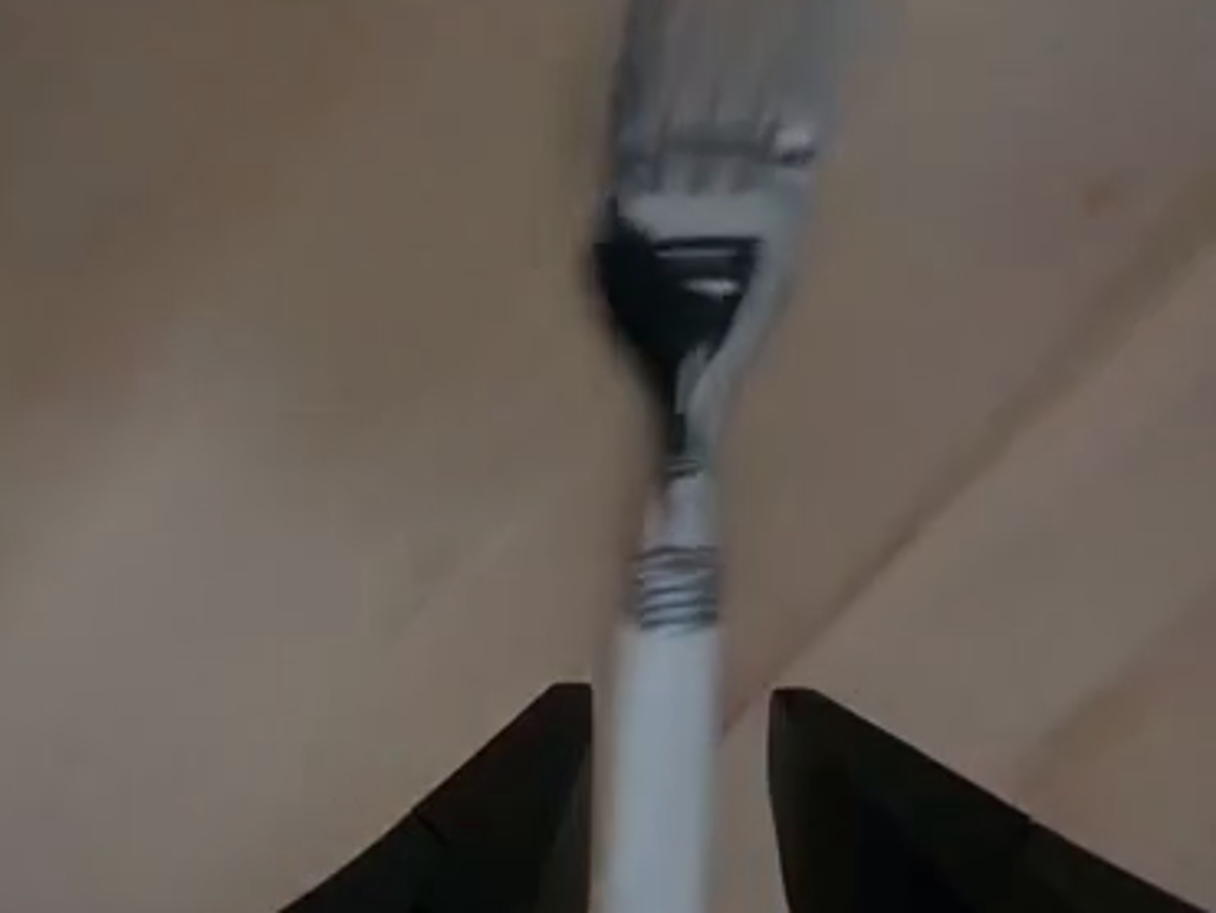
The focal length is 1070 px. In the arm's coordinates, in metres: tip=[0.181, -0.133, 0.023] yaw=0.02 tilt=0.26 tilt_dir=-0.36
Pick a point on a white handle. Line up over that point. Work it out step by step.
White handle: at (668, 724)
Where the gripper would land: (618, 600)
Gap right in the picture ≈ 0.007 m
Gap up in the picture ≈ -0.017 m
Picture right, in the arm's axes = (cos(yaw), sin(yaw)) = (cos(0.02), sin(0.02)) = (1.000, 0.020)
Picture up, in the arm's axes = (-sin(yaw), cos(yaw)) = (-0.020, 1.000)
Move = gap right × picture right + gap up × picture up = 0.007 × (1.000, 0.020) + (-0.017) × (-0.020, 1.000) = (0.007, -0.017) m
New position = tip + move = (0.181, -0.133) + (0.007, -0.017) = (0.188, -0.150) m
Length of the move = √(0.007² + (-0.017)²) = 0.018 m
Lined up before moving (within 0.02 m)? 0.018 < 0.02, so yes
